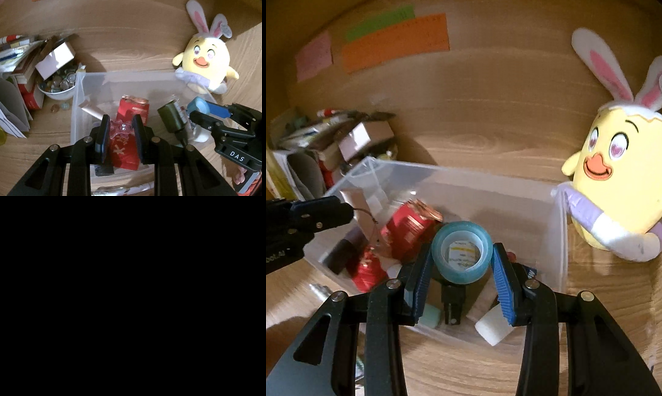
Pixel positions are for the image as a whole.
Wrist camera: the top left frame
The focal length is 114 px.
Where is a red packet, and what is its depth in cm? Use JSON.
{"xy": [134, 107], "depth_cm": 20.0}
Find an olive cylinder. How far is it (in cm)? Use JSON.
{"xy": [169, 117], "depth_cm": 17.8}
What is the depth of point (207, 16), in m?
0.243
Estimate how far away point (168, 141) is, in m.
0.185
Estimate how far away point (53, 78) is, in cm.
18.2
